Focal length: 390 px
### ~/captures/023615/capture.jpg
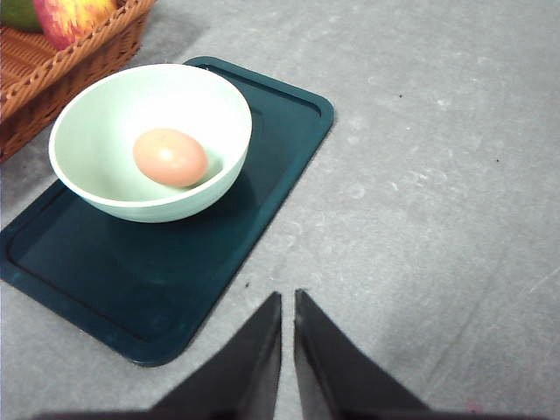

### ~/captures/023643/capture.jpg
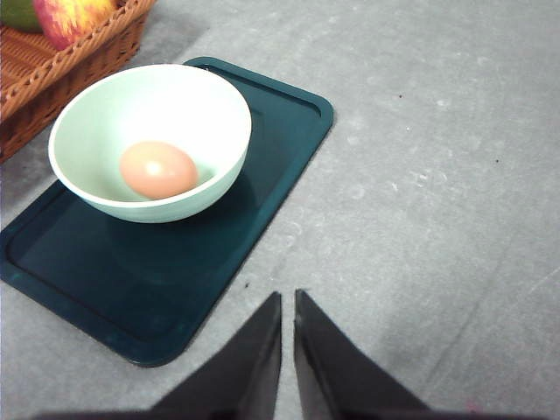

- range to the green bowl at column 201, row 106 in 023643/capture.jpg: 30.7 cm
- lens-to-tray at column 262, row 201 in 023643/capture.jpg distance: 31.0 cm
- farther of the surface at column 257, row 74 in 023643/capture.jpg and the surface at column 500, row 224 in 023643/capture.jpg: the surface at column 257, row 74 in 023643/capture.jpg
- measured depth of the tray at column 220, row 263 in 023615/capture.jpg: 27.9 cm
